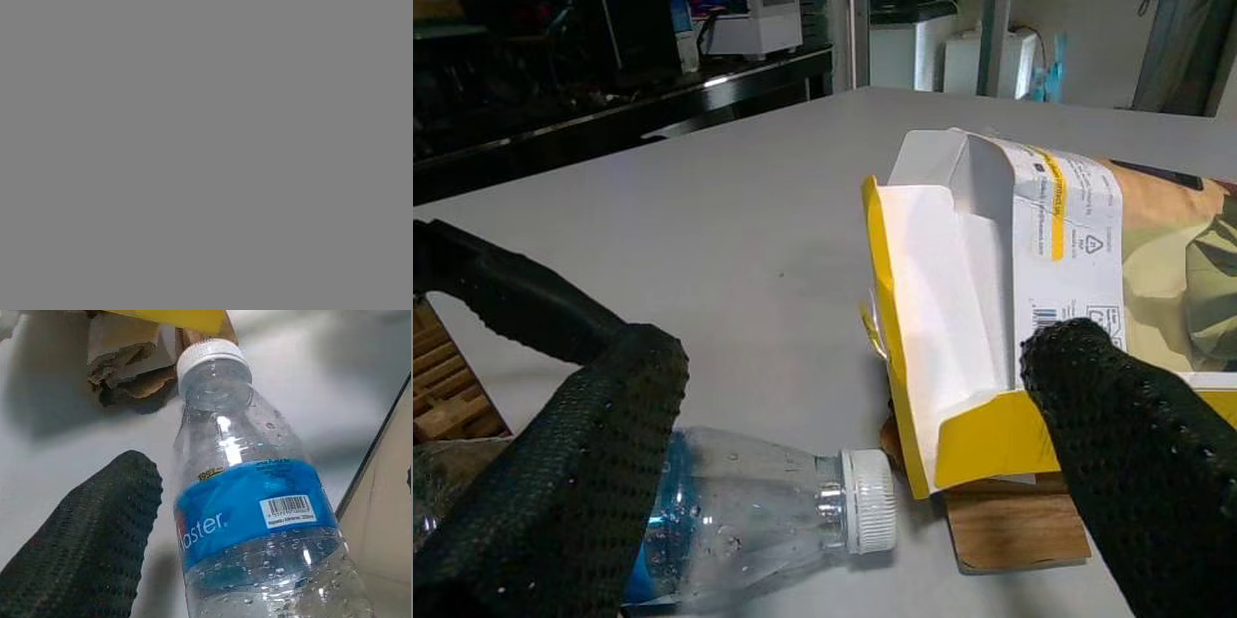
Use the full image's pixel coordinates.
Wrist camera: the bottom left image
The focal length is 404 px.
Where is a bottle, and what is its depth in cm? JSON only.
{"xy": [257, 539], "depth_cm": 10.1}
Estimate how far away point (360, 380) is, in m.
0.17
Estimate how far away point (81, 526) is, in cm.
6.6
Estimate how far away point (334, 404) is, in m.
0.16
